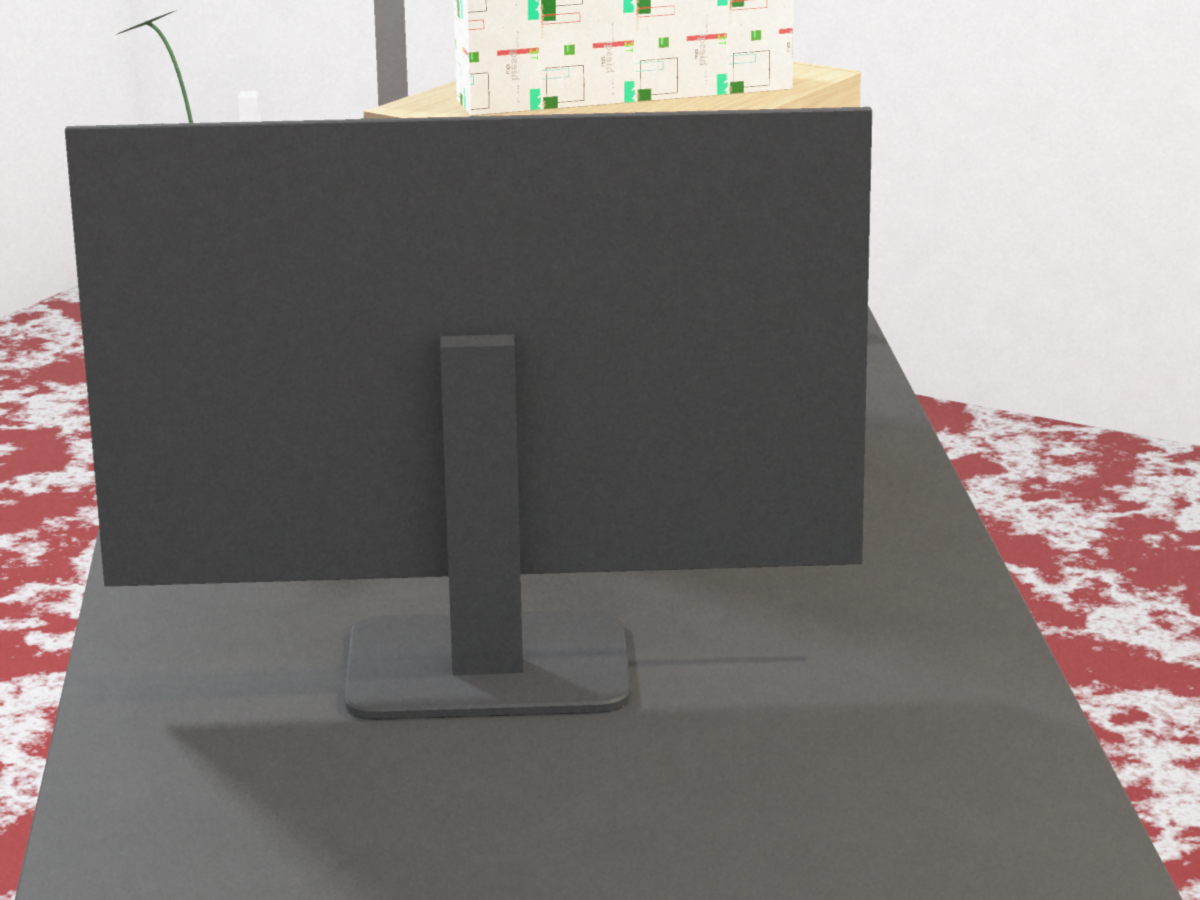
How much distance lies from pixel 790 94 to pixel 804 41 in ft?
9.333

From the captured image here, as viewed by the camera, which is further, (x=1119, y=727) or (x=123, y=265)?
(x=1119, y=727)

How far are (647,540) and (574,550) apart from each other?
57mm

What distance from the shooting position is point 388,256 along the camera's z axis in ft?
6.759

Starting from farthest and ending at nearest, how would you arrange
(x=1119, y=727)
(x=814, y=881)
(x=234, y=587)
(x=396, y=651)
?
(x=1119, y=727) → (x=234, y=587) → (x=396, y=651) → (x=814, y=881)

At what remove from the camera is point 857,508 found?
2151mm

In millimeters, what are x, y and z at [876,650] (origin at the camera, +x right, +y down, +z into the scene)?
(220, 160, 2213)

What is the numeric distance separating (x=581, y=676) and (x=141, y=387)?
0.404 metres

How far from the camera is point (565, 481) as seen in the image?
2.132 meters

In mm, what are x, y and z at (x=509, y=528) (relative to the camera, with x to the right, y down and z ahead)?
(-69, 60, 2116)

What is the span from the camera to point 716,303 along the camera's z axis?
2.084 meters

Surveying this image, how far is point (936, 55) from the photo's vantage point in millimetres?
5114

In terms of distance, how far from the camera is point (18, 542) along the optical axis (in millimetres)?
4758

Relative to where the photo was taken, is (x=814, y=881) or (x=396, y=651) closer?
(x=814, y=881)

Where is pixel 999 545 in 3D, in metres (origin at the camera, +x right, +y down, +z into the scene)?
(0.674, 0.161, 4.688)

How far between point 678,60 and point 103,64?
3.806 m

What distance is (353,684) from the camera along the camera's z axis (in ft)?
7.043

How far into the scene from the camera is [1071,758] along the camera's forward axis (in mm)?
2039

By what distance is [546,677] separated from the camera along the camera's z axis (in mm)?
2153

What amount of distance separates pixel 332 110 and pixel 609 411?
3.863 metres

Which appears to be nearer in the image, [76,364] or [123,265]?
[123,265]

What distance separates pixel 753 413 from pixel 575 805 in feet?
1.115

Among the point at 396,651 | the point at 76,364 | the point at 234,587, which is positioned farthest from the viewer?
the point at 76,364
